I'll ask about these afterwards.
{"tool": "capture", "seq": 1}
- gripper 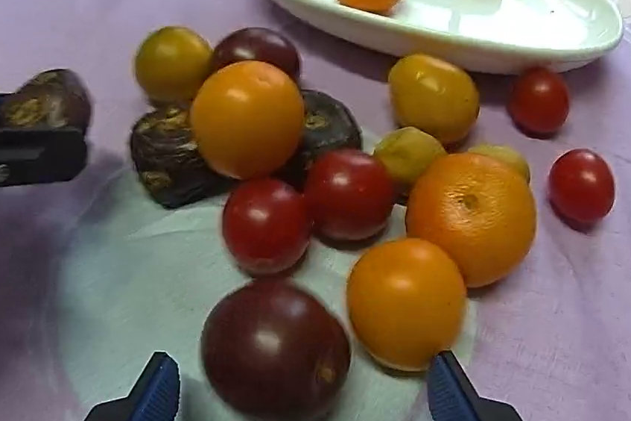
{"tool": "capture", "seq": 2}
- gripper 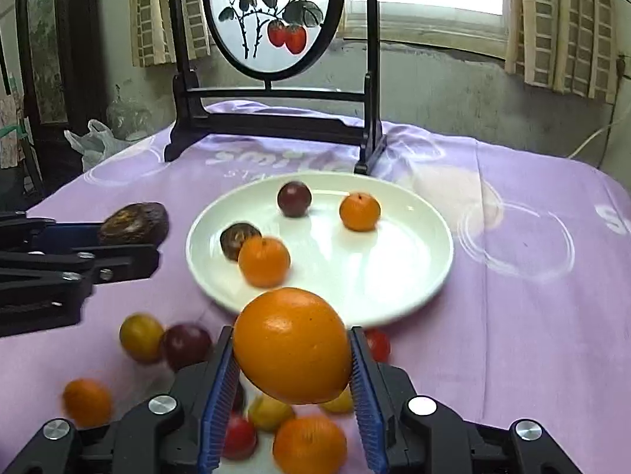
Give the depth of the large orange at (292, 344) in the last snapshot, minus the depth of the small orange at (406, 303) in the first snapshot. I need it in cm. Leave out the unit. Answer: -2.3
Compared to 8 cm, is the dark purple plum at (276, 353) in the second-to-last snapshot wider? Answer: no
